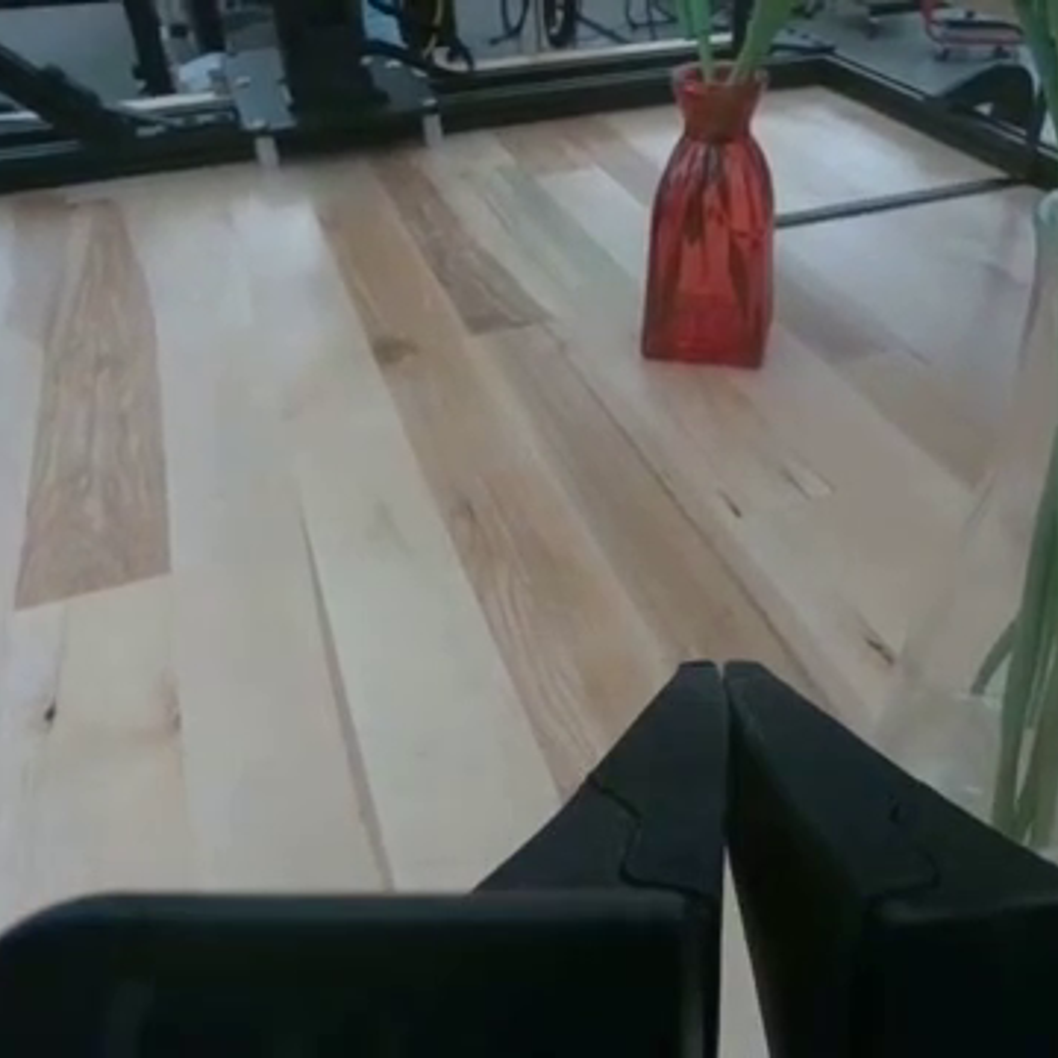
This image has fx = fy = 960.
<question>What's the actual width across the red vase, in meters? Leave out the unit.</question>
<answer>0.048</answer>
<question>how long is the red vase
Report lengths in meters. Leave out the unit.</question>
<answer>0.107</answer>
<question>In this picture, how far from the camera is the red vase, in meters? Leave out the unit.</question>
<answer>0.362</answer>
